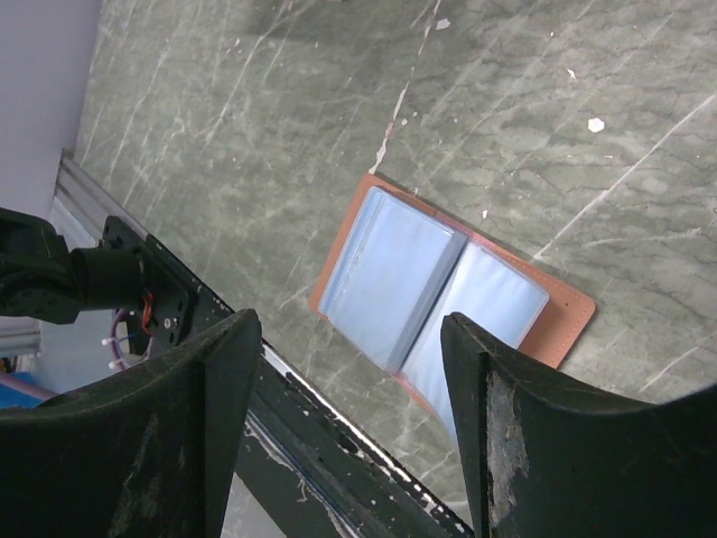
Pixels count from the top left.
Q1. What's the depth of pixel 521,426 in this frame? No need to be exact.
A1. about 7 centimetres

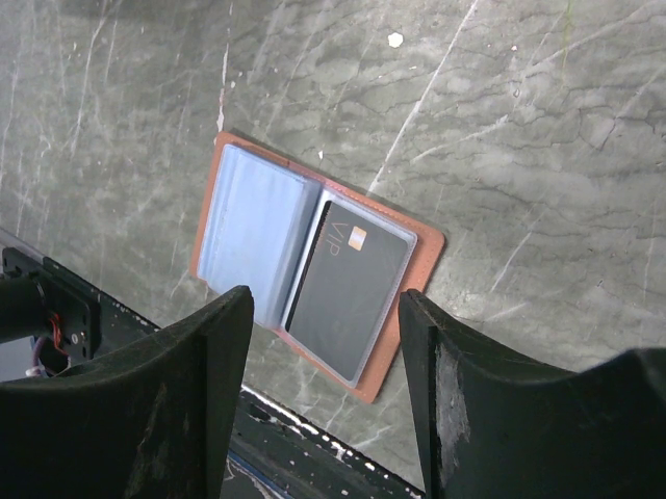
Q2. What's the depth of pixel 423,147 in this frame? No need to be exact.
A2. about 19 centimetres

